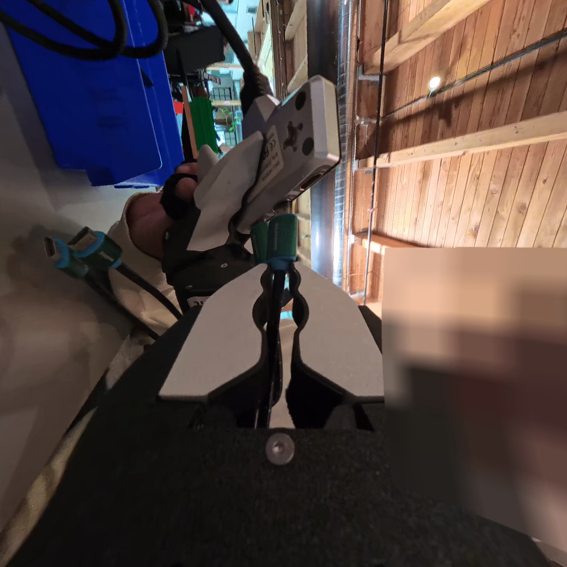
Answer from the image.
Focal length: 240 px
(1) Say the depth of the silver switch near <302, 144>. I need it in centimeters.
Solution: 11
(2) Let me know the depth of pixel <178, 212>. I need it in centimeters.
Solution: 17
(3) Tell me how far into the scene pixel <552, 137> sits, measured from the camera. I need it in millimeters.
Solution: 1720
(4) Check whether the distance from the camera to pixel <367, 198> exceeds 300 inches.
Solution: No
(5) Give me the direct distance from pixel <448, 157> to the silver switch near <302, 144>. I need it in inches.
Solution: 140
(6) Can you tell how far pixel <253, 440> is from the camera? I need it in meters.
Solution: 0.05
